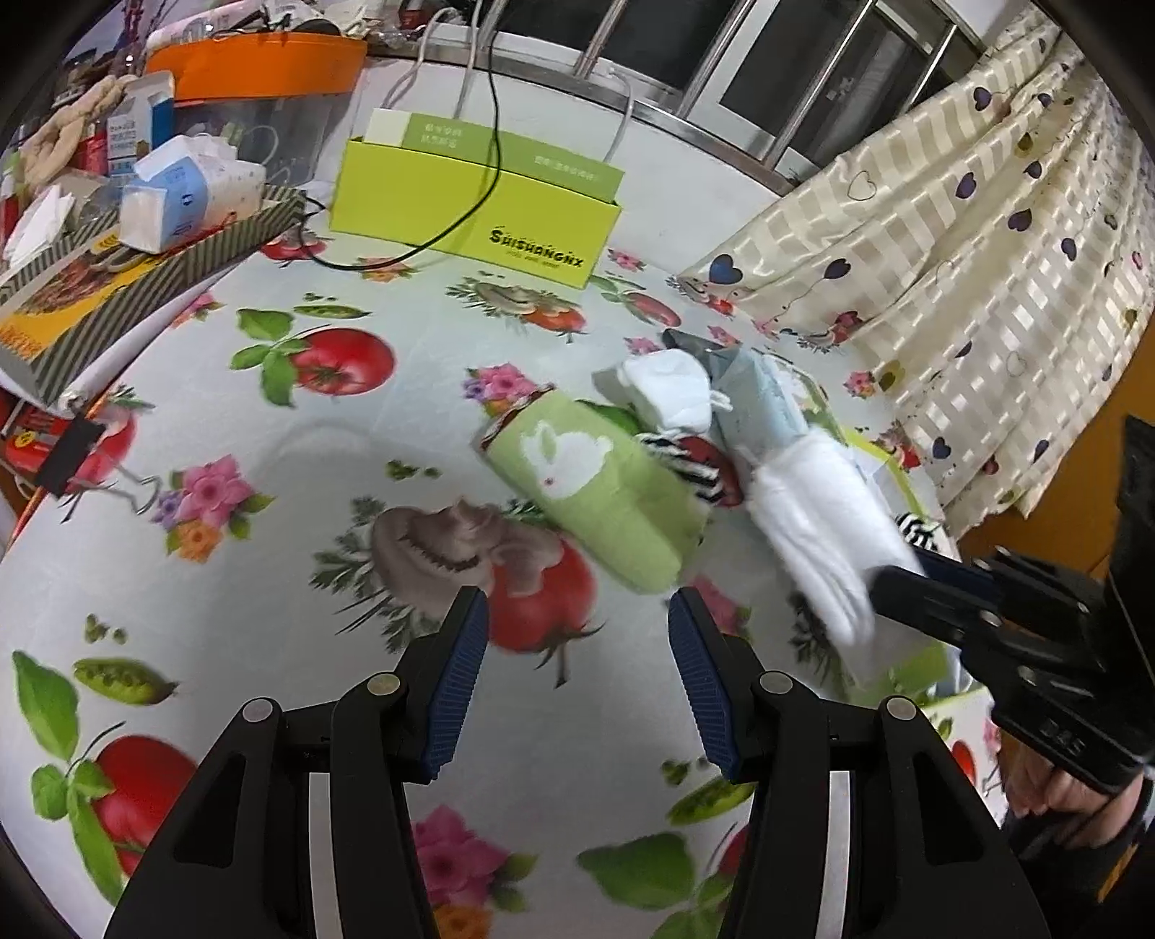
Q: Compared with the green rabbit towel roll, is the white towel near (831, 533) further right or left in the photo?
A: right
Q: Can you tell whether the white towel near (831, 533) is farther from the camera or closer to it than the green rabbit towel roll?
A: closer
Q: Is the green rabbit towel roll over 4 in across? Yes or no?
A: no
